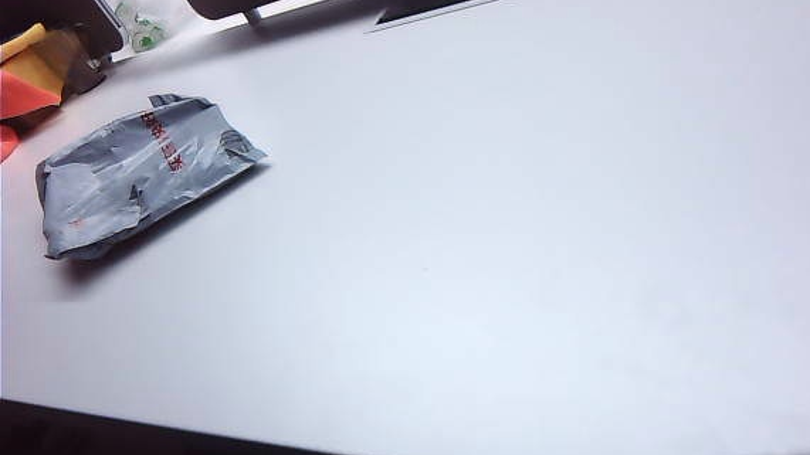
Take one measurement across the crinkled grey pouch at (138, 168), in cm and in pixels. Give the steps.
Actual size ≈ 21.3 cm
Opposite edges: (45, 223), (224, 119)
Apparent size = sqrt((224 - 45)^2 + (223 - 119)^2) = 207 px
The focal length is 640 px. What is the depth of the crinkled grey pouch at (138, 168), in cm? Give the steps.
Depth = focal length * actual size / apparent size = 640 * 21.3 / 207 = 65.9 cm
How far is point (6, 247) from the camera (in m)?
0.789
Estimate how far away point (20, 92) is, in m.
1.173
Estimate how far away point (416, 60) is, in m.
0.718
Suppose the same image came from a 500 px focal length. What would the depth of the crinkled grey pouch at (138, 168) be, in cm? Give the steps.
Depth = focal length * actual size / apparent size = 500 * 21.3 / 207 = 51.4 cm
